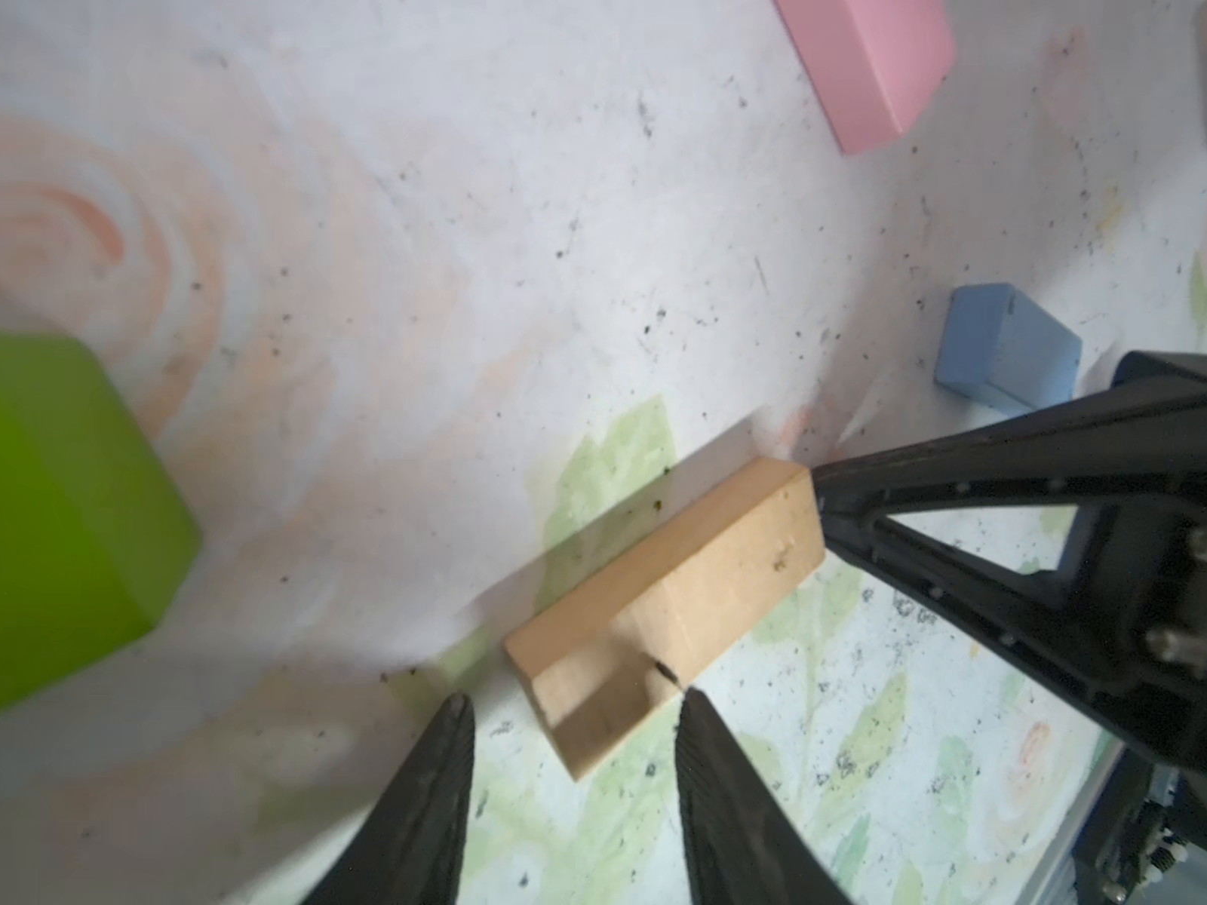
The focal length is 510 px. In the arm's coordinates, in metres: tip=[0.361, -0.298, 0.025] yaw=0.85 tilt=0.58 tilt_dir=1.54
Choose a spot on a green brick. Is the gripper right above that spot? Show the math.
Green brick: pixel (35, 532)
Where the gripper would land: (574, 729)
Offset right in the picture ≈ -0.062 m
Offset up in the picture ≈ 0.048 m
Picture right, in the arm's axes = (cos(yaw), sin(yaw)) = (cos(0.85), sin(0.85)) = (0.660, 0.751)
Picture up, in the arm's axes = (-sin(yaw), cos(yaw)) = (-0.751, 0.660)
Move = offset right × picture right + offset up × picture up = -0.062 × (0.660, 0.751) + 0.048 × (-0.751, 0.660) = (-0.077, -0.015) m
Goal = tip + move = (0.361, -0.298) + (-0.077, -0.015) = (0.284, -0.313) m
Distance to move = √((-0.077)² + (-0.015)²) = 0.078 m
Lined up (within 0.02 m)? 0.078 ≥ 0.02, so no
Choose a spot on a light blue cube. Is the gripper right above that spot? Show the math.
Light blue cube: pixel (1011, 353)
Where the gripper would land: (574, 729)
Offset right in the picture ≈ 0.146 m
Offset up in the picture ≈ 0.067 m
Picture right, in the arm's axes = (cos(yaw), sin(yaw)) = (cos(0.85), sin(0.85)) = (0.660, 0.751)
Picture up, in the arm's axes = (-sin(yaw), cos(yaw)) = (-0.751, 0.660)
Move = offset right × picture right + offset up × picture up = 0.146 × (0.660, 0.751) + 0.067 × (-0.751, 0.660) = (0.046, 0.154) m
Goal = tip + move = (0.361, -0.298) + (0.046, 0.154) = (0.407, -0.144) m
Distance to move = √(0.046² + 0.154²) = 0.161 m
Lined up (within 0.02 m)? 0.161 ≥ 0.02, so no
